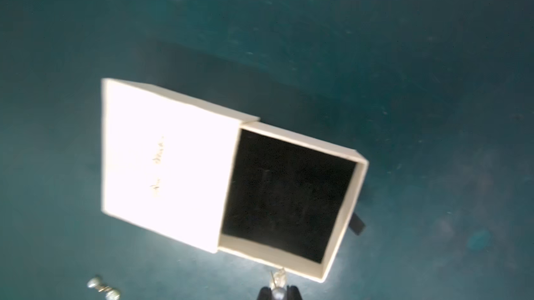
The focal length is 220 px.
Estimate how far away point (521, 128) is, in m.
0.122
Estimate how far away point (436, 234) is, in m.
0.145
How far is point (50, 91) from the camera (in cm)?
16.8
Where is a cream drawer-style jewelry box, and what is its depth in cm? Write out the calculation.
Location: (195, 175)
Endpoints: (102, 144), (349, 220)
Size in the image = √((349 - 102)² + (220 - 144)²) = 258 px
True size ≈ 15.2 cm
Depth = focal length · true size / size in the image = 220 · 15.2 / 258 = 13.0 cm
